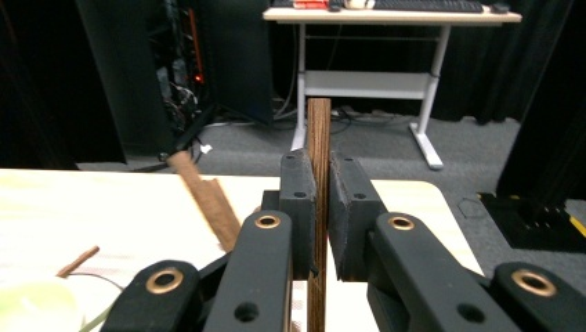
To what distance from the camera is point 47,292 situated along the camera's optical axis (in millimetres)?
251

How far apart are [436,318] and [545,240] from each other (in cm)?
150.0

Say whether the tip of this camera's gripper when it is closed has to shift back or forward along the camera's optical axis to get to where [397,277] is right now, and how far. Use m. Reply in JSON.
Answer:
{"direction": "back", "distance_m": 0.051}

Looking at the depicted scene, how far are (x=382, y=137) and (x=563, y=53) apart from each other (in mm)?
977

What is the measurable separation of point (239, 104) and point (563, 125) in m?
1.503

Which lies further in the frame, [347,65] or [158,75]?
[347,65]

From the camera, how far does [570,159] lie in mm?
1023

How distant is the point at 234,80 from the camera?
1.760 metres

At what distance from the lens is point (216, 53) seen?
177.6cm

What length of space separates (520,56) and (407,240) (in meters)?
2.251

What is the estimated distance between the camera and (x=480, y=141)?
1.804 meters

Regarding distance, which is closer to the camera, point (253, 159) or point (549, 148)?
point (549, 148)

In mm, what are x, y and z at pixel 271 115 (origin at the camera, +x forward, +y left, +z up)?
(1652, 112, 277)

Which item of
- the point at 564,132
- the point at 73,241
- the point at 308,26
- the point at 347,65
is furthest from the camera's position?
the point at 347,65

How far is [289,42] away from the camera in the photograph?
1.807 m

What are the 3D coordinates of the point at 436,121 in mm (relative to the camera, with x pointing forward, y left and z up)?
(2023, -974, 304)

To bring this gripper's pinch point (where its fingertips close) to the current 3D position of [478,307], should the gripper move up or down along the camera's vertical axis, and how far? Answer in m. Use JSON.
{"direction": "down", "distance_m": 0.017}

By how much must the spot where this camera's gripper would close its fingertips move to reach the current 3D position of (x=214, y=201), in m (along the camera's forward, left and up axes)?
(0.010, 0.040, -0.008)

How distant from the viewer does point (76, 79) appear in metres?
1.191

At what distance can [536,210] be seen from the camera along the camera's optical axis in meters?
1.162

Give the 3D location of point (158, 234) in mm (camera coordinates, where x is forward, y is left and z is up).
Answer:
(386, 173, -88)

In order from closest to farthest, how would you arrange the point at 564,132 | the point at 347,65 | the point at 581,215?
the point at 564,132
the point at 581,215
the point at 347,65

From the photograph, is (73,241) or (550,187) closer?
(73,241)

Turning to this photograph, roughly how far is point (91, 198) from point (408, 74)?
165.5 cm

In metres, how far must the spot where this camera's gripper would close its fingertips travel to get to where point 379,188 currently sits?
0.366

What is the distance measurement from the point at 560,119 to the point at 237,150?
1447mm

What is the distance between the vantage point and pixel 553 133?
1.048 meters
